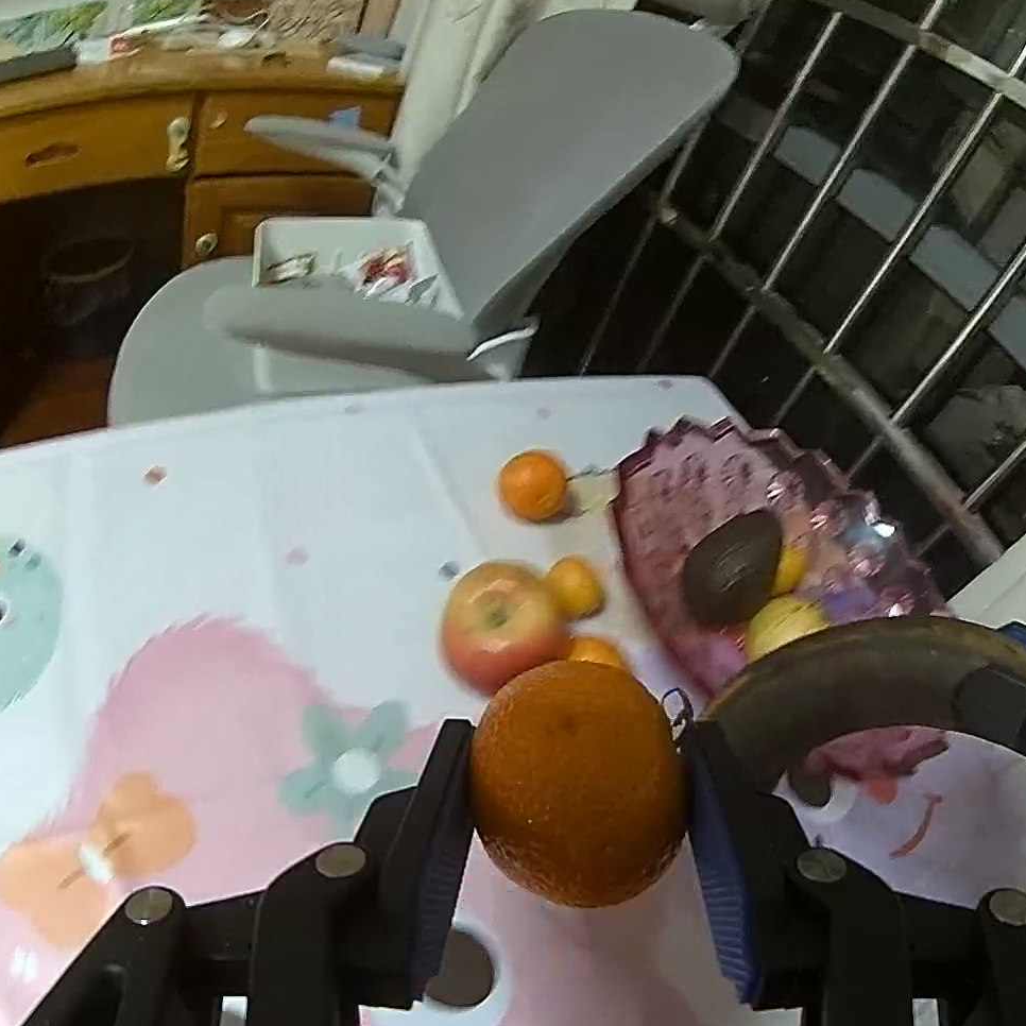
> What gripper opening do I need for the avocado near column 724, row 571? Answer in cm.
About 5.5cm.
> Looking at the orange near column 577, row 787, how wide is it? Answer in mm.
It's about 36mm across.
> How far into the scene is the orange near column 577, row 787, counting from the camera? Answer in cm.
I'd say 9.9cm.
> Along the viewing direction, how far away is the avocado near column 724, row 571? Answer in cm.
It's 38.5cm away.
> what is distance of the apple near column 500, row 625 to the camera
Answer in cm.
31.3cm, roughly.
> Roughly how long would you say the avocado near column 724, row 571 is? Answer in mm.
About 78mm, I think.
